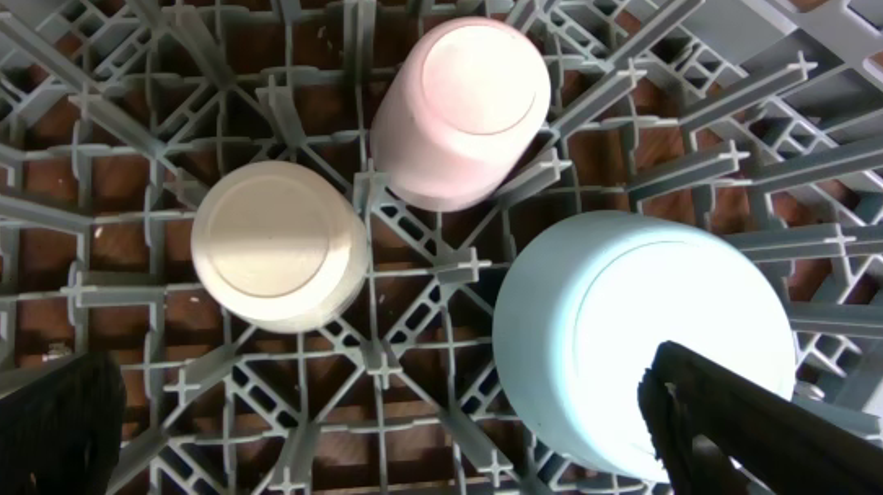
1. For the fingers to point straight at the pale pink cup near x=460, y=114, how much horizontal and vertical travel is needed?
32 mm right, 17 mm up
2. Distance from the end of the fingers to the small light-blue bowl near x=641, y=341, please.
143 mm
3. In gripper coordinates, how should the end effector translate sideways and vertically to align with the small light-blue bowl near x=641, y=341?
99 mm right, 58 mm down
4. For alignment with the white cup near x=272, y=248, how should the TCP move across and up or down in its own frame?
37 mm left, 23 mm down
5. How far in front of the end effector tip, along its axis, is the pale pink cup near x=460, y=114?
124 mm
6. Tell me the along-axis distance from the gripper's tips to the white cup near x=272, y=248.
91 mm
